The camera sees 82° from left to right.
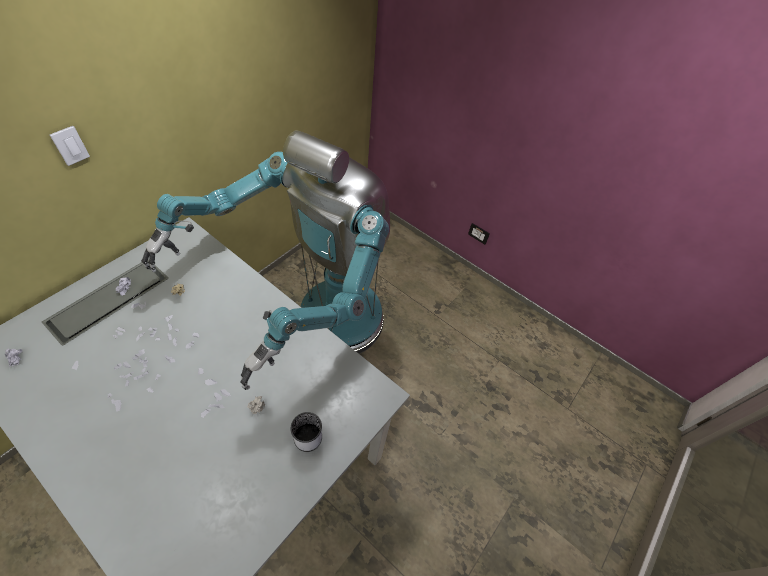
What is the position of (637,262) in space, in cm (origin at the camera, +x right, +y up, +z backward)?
(126.1, 12.7, -218.7)

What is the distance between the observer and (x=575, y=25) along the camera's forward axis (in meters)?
1.760

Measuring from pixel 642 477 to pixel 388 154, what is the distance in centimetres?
234.1

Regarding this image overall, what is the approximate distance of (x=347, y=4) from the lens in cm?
212.6

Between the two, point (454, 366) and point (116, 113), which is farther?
point (454, 366)

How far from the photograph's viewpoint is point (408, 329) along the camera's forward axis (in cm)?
267.0

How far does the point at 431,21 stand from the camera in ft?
7.048

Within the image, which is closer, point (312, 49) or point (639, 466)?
point (312, 49)

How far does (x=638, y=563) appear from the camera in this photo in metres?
1.941

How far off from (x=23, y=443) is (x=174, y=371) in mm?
476

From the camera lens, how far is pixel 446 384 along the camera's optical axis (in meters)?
2.469

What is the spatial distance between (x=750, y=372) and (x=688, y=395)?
16.70 inches

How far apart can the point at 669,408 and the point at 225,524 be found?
7.878 feet

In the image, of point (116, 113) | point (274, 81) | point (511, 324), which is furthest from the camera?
point (511, 324)

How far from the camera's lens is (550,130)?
6.826 feet

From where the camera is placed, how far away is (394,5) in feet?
7.308

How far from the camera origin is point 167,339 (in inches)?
65.59

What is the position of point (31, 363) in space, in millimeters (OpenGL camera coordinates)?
(-1255, -269, -1565)

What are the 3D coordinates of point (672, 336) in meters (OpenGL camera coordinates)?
(1.512, -0.254, -2.304)

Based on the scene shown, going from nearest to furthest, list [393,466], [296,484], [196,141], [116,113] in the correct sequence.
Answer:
[296,484] < [116,113] < [196,141] < [393,466]

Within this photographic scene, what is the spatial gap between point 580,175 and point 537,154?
23.3 centimetres

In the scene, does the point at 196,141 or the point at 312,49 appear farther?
the point at 312,49

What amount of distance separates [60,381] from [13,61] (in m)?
1.017
